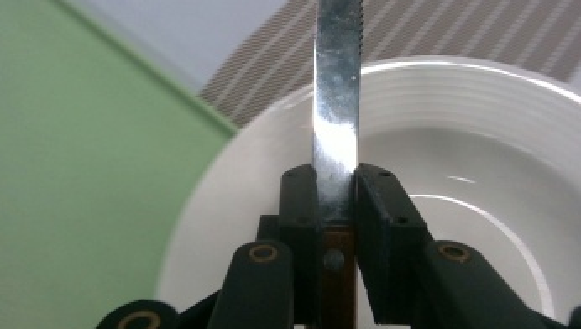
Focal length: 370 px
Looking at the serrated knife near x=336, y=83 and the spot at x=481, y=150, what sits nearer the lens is the serrated knife near x=336, y=83.
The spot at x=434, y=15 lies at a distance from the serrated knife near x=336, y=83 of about 13.5cm.
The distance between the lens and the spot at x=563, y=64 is 18.2cm.
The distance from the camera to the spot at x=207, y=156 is 19.6cm.
